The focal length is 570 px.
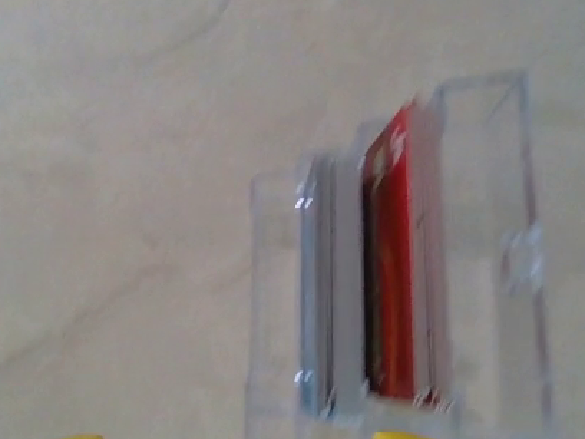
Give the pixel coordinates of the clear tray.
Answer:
(488,320)

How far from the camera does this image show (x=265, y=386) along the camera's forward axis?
10.00 inches

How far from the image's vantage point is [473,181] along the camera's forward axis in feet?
0.856

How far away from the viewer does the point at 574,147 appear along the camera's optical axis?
256 mm

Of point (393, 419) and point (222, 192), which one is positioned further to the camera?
point (222, 192)

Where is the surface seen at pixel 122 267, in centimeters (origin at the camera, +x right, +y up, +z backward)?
(-8.8, -2.5, -28.4)

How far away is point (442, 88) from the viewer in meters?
0.275

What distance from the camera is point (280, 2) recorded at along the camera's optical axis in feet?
0.998

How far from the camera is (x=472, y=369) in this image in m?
0.241

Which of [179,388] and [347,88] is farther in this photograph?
[347,88]

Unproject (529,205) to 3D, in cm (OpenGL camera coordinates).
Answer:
(10.1, 0.5, -25.4)

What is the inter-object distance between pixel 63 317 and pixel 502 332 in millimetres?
211

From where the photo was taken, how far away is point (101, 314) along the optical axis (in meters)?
0.279

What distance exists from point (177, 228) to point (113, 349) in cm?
6.9

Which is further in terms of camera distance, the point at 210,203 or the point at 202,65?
the point at 202,65

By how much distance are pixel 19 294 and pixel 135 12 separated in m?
0.174

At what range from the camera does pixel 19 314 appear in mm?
288

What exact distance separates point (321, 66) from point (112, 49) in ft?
0.404
